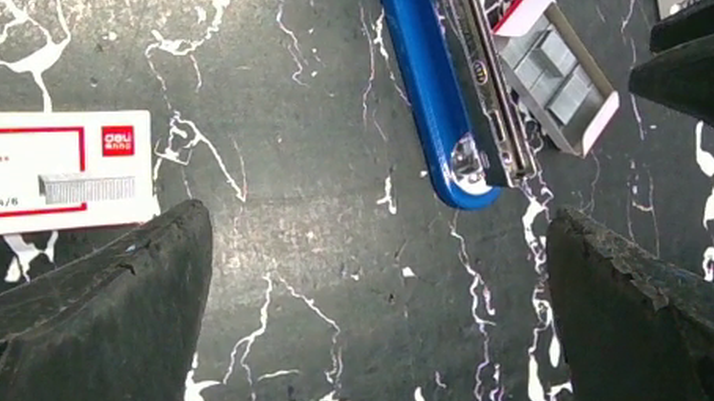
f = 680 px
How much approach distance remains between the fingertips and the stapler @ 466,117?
10.7 cm.

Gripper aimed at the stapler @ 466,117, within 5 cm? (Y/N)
N.

